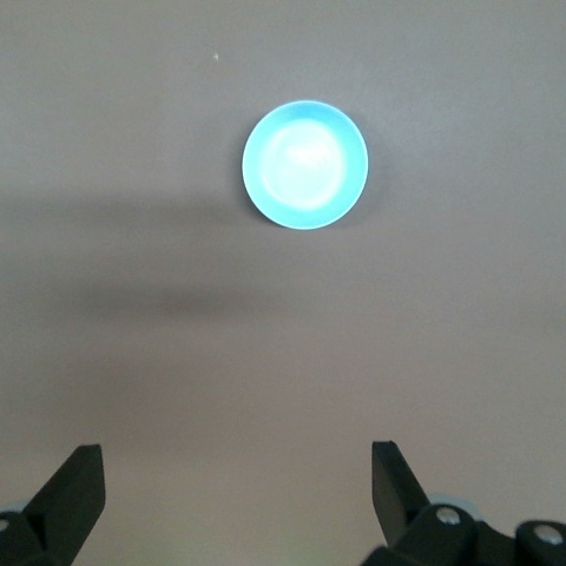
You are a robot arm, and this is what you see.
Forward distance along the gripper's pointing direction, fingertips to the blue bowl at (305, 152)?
12.4 in

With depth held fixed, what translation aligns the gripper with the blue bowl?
right by 2.0 in, up by 6.2 in

